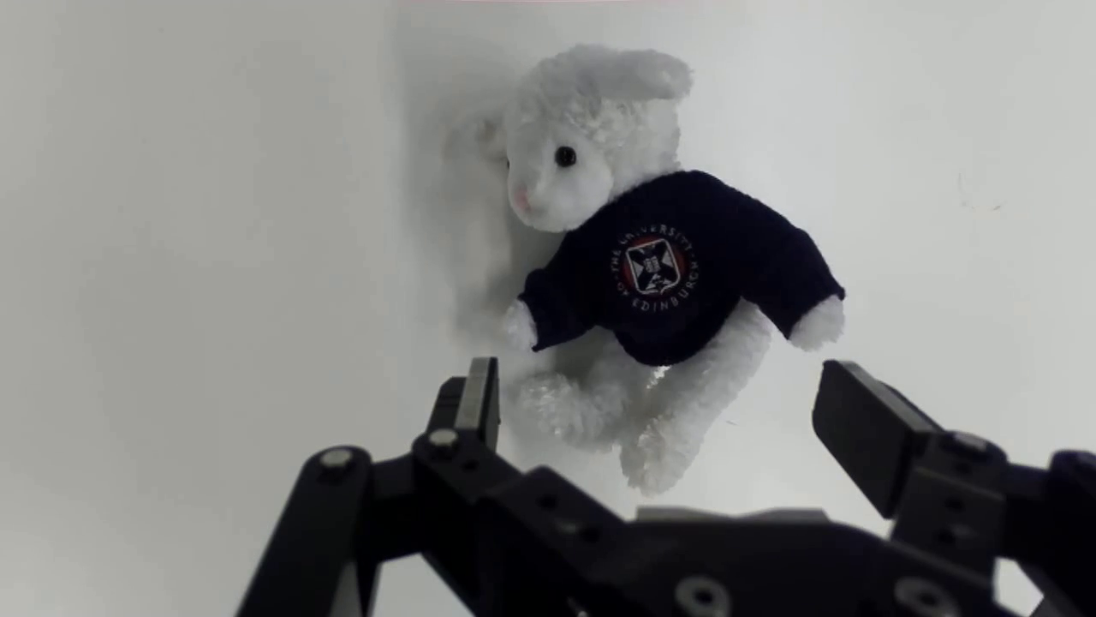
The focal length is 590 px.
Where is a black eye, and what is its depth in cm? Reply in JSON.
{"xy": [565, 155], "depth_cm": 33.4}
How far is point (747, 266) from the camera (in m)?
0.341
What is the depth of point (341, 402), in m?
0.428
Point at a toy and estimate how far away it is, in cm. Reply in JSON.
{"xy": [682, 266], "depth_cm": 35.8}
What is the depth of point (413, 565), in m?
0.464
